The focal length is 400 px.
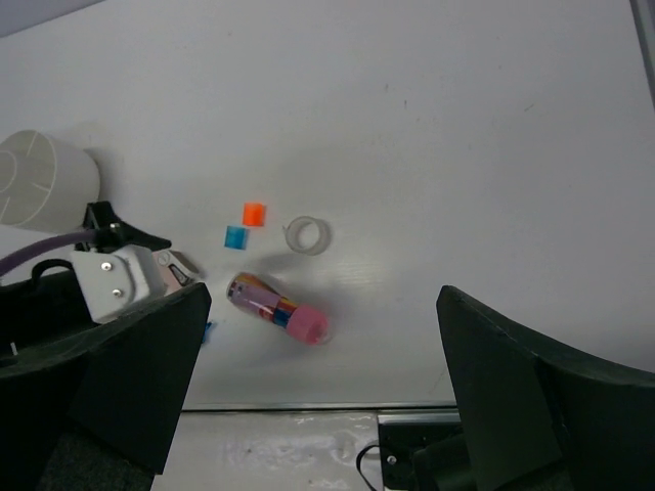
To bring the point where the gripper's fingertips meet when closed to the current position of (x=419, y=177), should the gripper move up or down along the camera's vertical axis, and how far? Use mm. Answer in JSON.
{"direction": "up", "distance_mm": 101}

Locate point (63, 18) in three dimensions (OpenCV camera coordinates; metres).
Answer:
(-0.508, -0.418, 0.741)

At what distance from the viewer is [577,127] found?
457 mm

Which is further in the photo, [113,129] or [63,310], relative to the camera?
[113,129]

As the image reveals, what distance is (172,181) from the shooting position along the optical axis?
61.3 cm

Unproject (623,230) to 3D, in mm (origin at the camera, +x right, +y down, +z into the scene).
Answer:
(311, -13, 429)

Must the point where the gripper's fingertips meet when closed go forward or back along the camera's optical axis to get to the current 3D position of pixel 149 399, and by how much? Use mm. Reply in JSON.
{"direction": "back", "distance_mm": 44}

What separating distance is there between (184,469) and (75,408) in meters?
0.557

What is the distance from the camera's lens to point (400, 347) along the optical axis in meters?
0.481

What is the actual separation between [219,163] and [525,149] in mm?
414

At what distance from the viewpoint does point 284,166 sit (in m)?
0.560

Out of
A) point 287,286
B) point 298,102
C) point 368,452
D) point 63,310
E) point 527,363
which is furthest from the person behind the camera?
point 298,102

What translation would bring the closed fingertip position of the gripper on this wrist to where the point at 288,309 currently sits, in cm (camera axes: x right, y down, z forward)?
(-5.3, 6.2, 33.9)

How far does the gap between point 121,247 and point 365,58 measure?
1.352ft

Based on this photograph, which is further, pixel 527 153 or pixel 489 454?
pixel 527 153

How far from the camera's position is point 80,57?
713 mm

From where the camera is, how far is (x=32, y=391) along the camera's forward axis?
0.065 meters

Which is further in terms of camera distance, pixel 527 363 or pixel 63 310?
pixel 63 310

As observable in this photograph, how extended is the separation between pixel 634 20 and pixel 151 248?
0.598 metres

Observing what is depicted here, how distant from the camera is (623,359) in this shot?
1.356 feet

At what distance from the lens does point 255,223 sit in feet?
1.818

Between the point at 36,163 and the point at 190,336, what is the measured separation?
1.992ft

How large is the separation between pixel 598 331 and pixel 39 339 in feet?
1.696

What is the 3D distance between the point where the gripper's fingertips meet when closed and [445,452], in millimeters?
269

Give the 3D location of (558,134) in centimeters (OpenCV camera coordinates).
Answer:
(25.7, -12.5, 46.1)

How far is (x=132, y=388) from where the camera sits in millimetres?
96

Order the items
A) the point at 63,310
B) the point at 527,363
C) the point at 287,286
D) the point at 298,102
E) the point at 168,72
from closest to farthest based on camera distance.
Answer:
the point at 527,363 < the point at 63,310 < the point at 287,286 < the point at 298,102 < the point at 168,72
